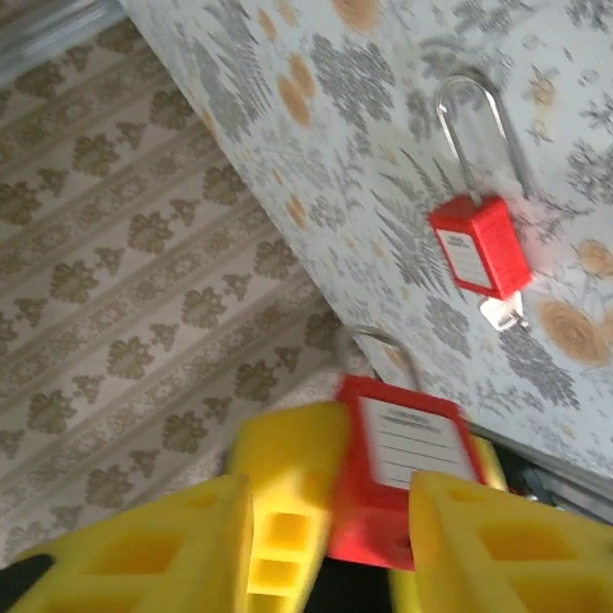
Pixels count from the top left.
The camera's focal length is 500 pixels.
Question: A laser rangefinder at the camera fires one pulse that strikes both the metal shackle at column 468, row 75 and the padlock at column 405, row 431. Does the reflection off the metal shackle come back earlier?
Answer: no

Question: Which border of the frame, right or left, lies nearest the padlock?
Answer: right

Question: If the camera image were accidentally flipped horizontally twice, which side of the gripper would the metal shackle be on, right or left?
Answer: right

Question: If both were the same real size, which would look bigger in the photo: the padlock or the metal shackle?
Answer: the padlock

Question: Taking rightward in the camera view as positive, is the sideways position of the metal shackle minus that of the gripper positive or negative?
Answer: positive

